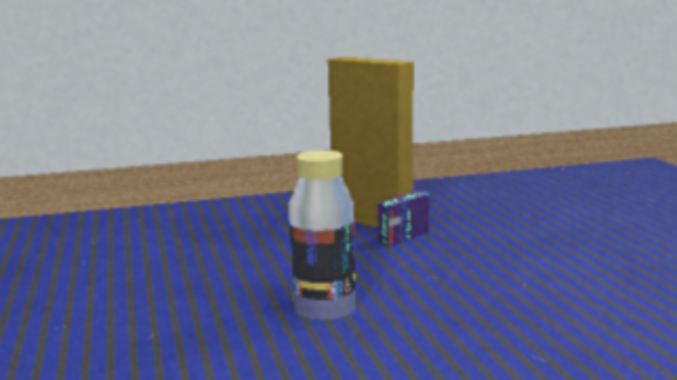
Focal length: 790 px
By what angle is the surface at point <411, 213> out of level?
89 deg
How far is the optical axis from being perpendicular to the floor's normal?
15 deg
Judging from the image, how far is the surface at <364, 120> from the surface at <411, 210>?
9.4 centimeters
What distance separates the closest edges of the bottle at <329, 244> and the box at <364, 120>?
15.5 centimeters
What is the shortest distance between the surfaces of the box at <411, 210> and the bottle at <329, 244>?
11.5 centimeters
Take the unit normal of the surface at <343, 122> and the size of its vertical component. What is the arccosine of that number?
90 deg
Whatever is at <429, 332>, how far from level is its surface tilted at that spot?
0 deg
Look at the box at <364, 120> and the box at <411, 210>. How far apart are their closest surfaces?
0.7 centimeters
